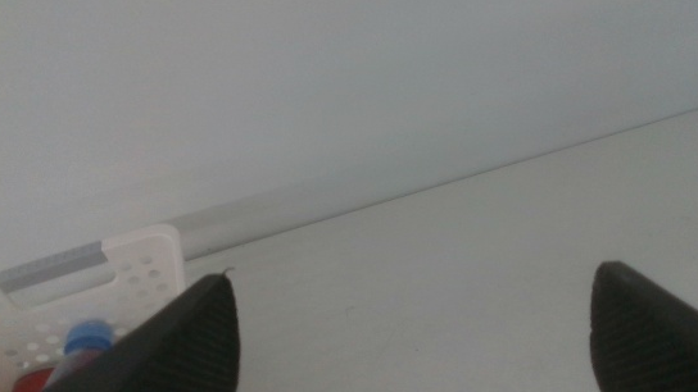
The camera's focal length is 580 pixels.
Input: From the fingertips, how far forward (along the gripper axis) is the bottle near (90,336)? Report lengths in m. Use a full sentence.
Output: The remaining forward travel before the fingers are even with the bottle near (90,336) is 0.278 m.
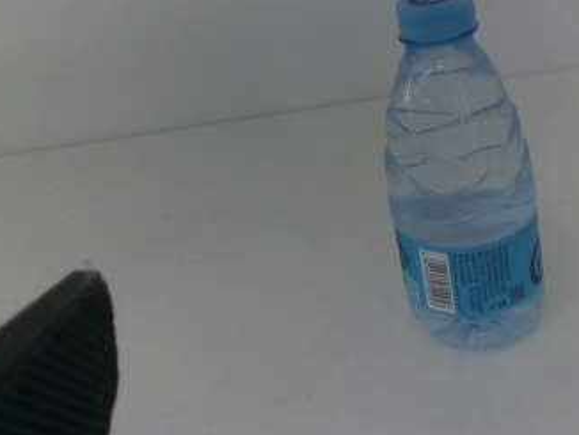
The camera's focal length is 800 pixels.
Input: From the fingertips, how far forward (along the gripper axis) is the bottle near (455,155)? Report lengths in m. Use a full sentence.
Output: The remaining forward travel before the fingers are even with the bottle near (455,155) is 0.203 m.
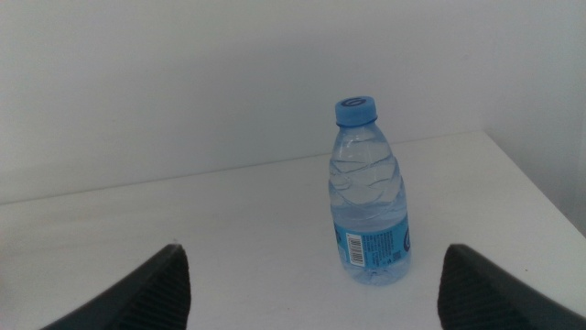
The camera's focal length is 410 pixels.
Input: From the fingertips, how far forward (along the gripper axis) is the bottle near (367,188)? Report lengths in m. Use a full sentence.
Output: The remaining forward travel before the fingers are even with the bottle near (367,188) is 0.202 m.
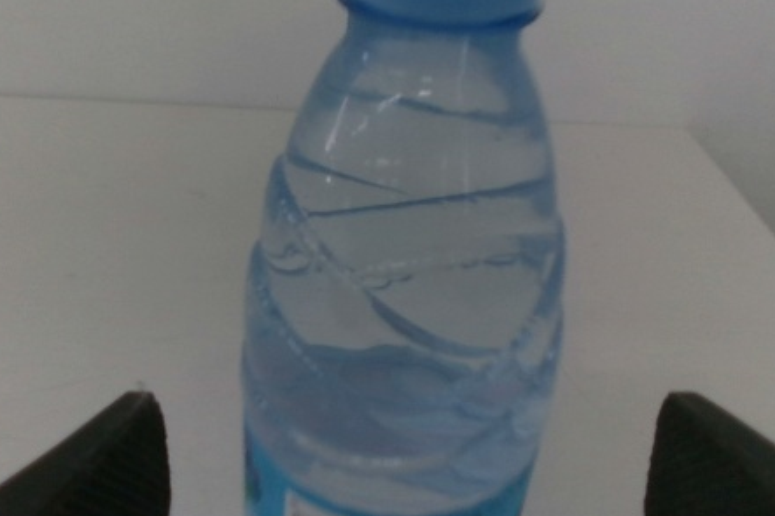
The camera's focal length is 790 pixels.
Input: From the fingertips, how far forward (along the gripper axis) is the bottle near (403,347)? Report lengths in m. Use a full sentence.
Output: The remaining forward travel before the fingers are even with the bottle near (403,347) is 0.152 m.
